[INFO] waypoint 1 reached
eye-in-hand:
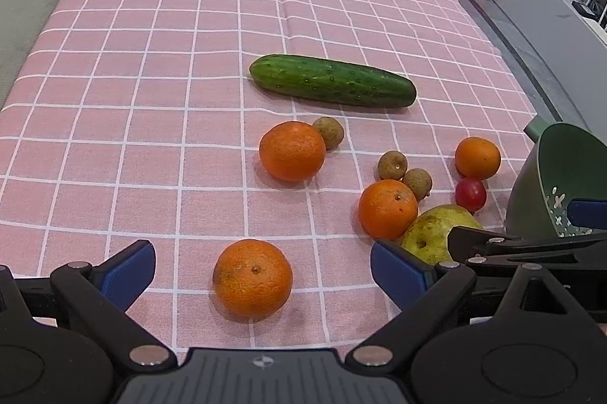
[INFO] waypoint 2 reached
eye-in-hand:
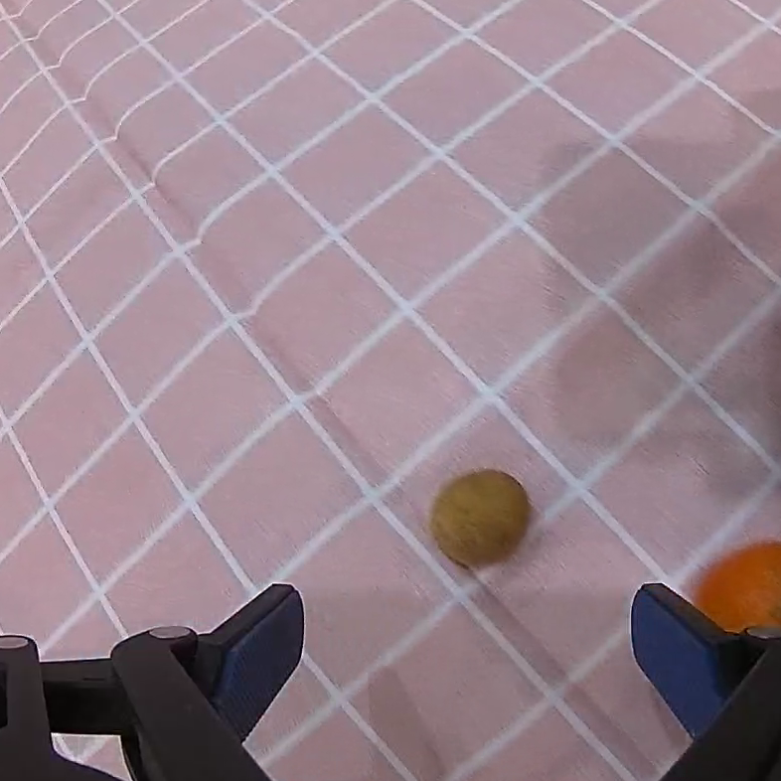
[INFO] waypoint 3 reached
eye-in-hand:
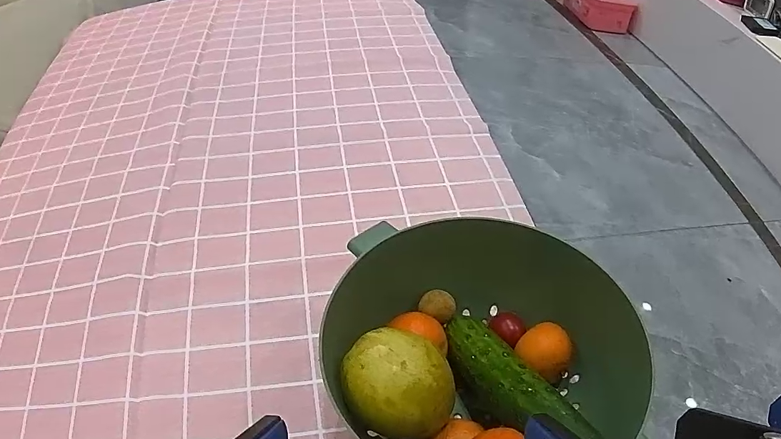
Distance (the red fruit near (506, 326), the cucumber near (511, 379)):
2.7 inches
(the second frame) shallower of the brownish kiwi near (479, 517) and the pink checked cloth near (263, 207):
The brownish kiwi
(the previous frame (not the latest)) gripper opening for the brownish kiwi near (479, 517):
1.0 inches
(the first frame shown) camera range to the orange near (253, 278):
7.9 inches
